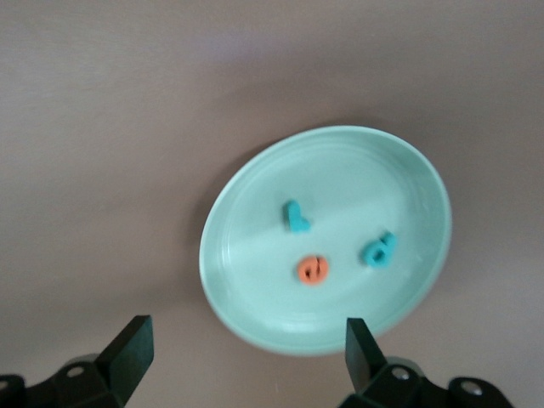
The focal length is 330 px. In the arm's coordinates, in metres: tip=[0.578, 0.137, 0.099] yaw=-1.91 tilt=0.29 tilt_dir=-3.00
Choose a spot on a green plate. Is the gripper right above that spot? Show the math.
Green plate: pixel (255, 246)
Spot straight below the gripper: (240, 235)
Offset right in the image ≈ 0.011 m
Offset up in the image ≈ -0.012 m
Image right, in the arm's axes = (cos(yaw), sin(yaw)) = (cos(-1.91), sin(-1.91)) = (-0.333, -0.943)
Image up, in the arm's axes = (-sin(yaw), cos(yaw)) = (0.943, -0.333)
Move = offset right × image right + offset up × image up = 0.011 × (-0.333, -0.943) + (-0.012) × (0.943, -0.333) = (-0.015, -0.006) m
Target = tip + move = (0.578, 0.137) + (-0.015, -0.006) = (0.563, 0.131) m
Distance to move = √((-0.015)² + (-0.006)²) = 0.016 m
Lined up (within 0.02 m)? 0.016 < 0.02, so yes
